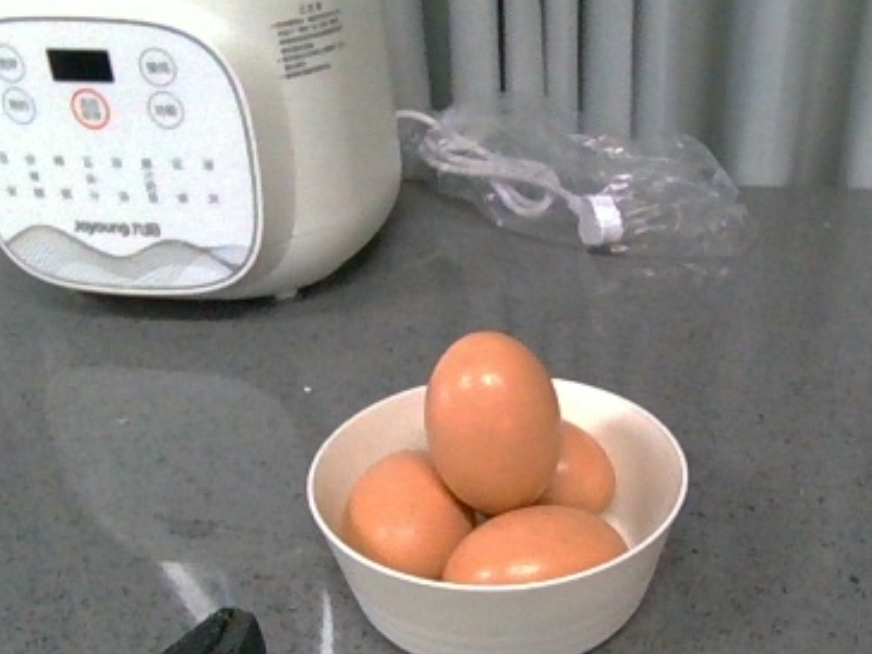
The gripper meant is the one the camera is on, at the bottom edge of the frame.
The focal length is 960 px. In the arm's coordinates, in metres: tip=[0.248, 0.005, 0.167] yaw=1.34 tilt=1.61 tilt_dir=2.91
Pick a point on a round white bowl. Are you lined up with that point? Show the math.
Round white bowl: pixel (509, 612)
Where the gripper would land if lowered straight down: below the picture
Offset right in the picture ≈ -0.023 m
Offset up in the picture ≈ 0.128 m
Picture right, in the arm's axes = (cos(yaw), sin(yaw)) = (cos(1.34), sin(1.34)) = (0.229, 0.973)
Picture up, in the arm's axes = (-sin(yaw), cos(yaw)) = (-0.973, 0.229)
Move = offset right × picture right + offset up × picture up = -0.023 × (0.229, 0.973) + 0.128 × (-0.973, 0.229) = (-0.130, 0.007) m
Target = tip + move = (0.248, 0.005) + (-0.130, 0.007) = (0.118, 0.012) m
Length of the move = √((-0.130)² + 0.007²) = 0.130 m
Lined up (within 0.02 m)? 0.130 ≥ 0.02, so no
